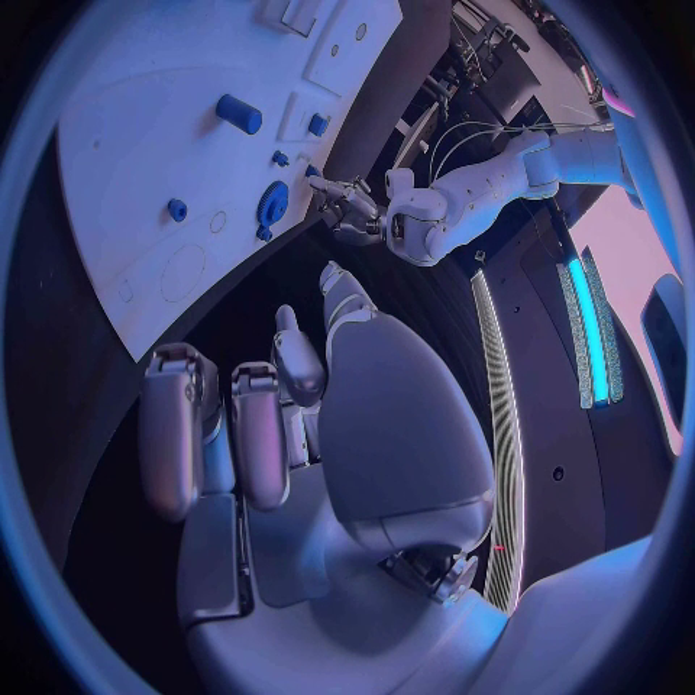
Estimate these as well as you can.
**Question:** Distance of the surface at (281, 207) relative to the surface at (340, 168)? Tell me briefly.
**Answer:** The 3D distance between the surface at (340, 168) and the surface at (281, 207) comes to 25 cm.

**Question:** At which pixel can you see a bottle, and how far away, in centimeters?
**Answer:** This photo doesn't show any bottle.

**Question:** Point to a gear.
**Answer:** (271, 204)

